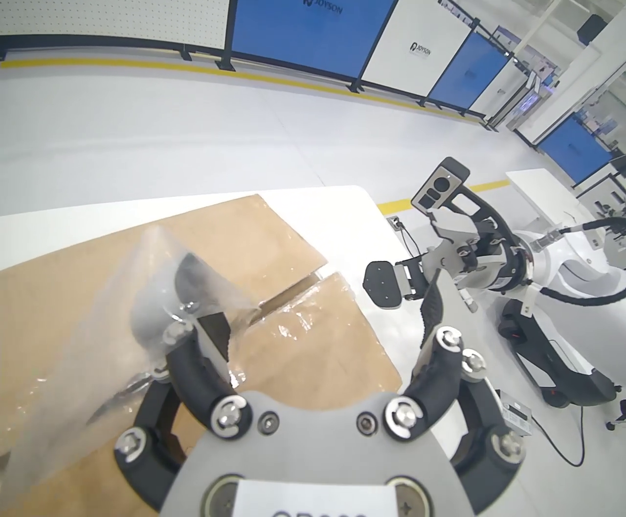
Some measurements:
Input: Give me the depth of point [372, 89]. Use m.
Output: Approx. 2.79 m
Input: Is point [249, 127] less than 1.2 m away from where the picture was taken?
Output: No
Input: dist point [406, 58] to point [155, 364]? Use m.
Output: Approx. 3.48 m
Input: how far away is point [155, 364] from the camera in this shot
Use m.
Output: Approx. 0.07 m
